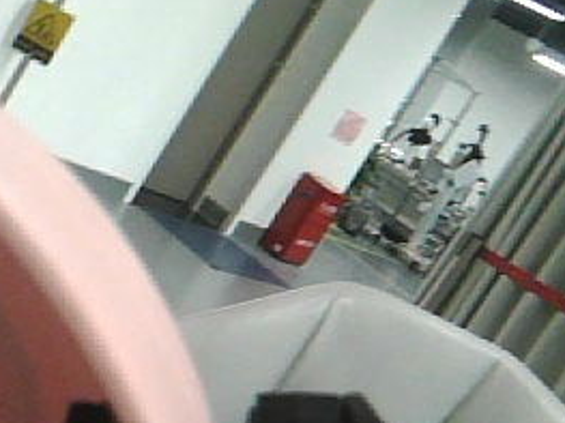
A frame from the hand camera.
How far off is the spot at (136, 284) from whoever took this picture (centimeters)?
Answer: Roughly 10.4 centimeters
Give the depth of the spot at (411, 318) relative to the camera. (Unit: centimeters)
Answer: Roughly 103.6 centimeters
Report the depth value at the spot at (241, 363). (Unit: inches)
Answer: Roughly 38.8 inches
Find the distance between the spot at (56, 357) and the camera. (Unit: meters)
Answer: Roughly 0.136 meters
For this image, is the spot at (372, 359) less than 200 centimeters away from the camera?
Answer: Yes
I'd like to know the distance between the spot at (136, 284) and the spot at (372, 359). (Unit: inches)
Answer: Roughly 36.4 inches
